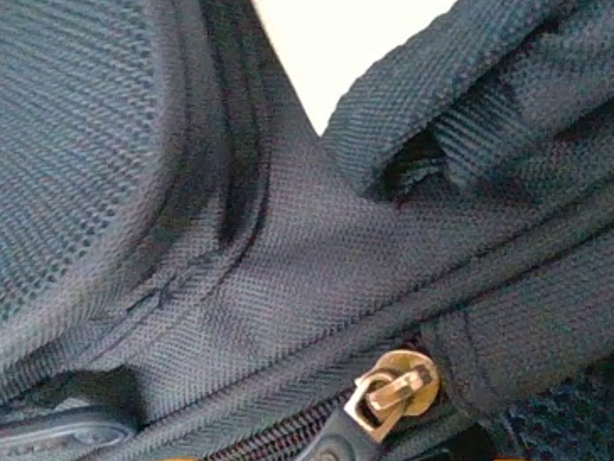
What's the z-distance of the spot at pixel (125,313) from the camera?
123 millimeters
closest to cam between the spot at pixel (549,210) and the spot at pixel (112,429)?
The spot at pixel (549,210)
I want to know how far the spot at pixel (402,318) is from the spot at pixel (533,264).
23 millimeters
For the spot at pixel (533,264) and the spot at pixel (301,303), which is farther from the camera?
The spot at pixel (301,303)
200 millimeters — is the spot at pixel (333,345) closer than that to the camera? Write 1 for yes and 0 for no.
1
